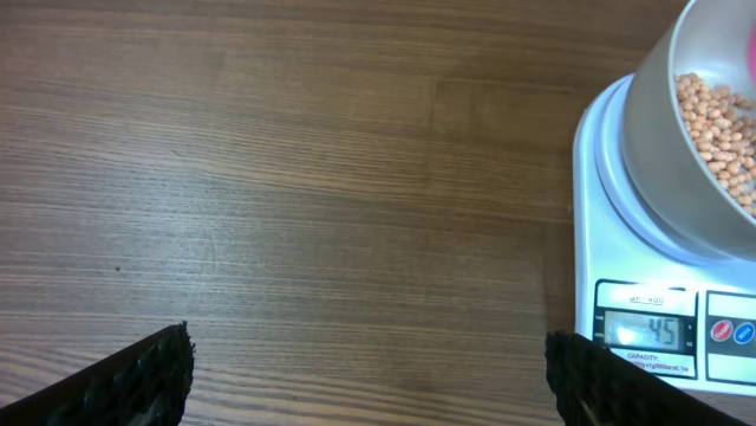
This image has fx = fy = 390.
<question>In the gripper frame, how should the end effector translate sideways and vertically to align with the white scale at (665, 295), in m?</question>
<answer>right 0.180 metres; down 0.078 metres</answer>
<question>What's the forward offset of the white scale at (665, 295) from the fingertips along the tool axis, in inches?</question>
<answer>4.8 inches</answer>
